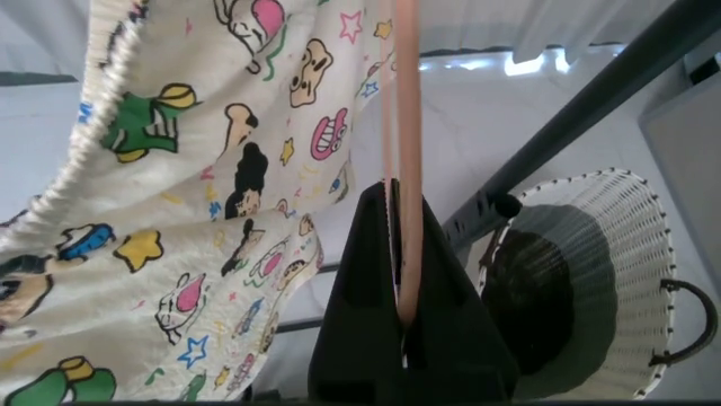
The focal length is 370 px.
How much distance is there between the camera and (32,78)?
3.821ft

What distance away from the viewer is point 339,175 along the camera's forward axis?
1.328 ft

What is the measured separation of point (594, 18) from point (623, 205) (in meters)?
0.737

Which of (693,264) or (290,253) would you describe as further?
(693,264)

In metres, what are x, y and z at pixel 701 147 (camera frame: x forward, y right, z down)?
(1.070, 1.026, -0.168)

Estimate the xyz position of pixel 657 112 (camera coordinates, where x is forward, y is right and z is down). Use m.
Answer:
(1.184, 0.990, -0.301)

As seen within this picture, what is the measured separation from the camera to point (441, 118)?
121.2 cm

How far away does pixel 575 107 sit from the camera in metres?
0.221

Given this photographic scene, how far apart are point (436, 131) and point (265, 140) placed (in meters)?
1.024

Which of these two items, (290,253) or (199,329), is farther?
(290,253)

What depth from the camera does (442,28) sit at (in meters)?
1.167

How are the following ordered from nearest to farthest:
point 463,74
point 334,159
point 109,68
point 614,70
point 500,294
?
point 109,68, point 614,70, point 334,159, point 500,294, point 463,74

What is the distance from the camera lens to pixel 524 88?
1257 mm

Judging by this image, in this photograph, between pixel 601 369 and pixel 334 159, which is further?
pixel 601 369

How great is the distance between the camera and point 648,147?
1.219 metres

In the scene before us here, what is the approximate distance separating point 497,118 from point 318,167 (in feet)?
3.409

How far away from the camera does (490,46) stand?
1263mm

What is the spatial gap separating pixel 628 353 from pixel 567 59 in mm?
1044

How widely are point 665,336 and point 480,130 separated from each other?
2.567 ft

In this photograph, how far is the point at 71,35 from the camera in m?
1.021

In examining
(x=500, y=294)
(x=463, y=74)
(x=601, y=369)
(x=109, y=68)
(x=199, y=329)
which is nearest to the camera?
(x=109, y=68)

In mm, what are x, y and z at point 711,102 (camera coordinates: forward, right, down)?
(1035, 1022, -292)

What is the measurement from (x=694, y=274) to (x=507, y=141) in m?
0.676
